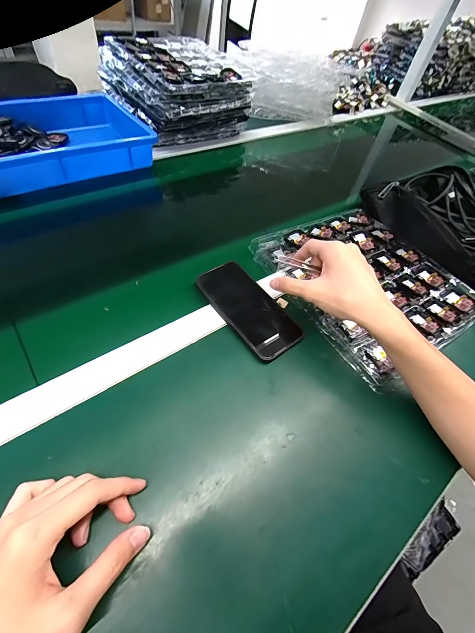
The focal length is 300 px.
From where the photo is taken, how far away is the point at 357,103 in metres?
0.99

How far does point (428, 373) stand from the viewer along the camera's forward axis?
319 mm

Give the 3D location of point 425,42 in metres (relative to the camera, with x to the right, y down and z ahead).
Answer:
(0.641, -0.935, 1.011)

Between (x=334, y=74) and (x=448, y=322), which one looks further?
(x=334, y=74)

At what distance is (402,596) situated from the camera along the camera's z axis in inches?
16.70

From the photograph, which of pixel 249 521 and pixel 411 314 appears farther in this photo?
pixel 411 314

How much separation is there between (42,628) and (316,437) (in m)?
0.26

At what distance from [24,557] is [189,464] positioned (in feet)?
0.46

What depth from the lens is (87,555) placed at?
0.24 meters

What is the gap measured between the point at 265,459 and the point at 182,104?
682mm

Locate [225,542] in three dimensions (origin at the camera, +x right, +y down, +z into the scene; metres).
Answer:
(-0.011, 0.202, 0.265)

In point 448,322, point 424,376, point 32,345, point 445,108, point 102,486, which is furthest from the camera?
point 445,108

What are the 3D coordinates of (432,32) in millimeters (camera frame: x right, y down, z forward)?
(649, -942, 984)

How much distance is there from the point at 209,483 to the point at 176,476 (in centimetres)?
3.3

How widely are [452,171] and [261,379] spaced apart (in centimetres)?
52.2

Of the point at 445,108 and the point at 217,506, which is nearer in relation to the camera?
the point at 217,506

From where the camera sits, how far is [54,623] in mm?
185

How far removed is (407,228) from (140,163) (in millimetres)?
526

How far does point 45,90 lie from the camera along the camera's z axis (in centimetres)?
63.8

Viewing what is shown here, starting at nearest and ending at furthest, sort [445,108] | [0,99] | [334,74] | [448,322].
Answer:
[448,322]
[0,99]
[334,74]
[445,108]

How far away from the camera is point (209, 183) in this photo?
0.78m

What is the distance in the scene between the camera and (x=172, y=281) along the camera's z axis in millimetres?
726

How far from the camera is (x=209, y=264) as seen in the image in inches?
31.42
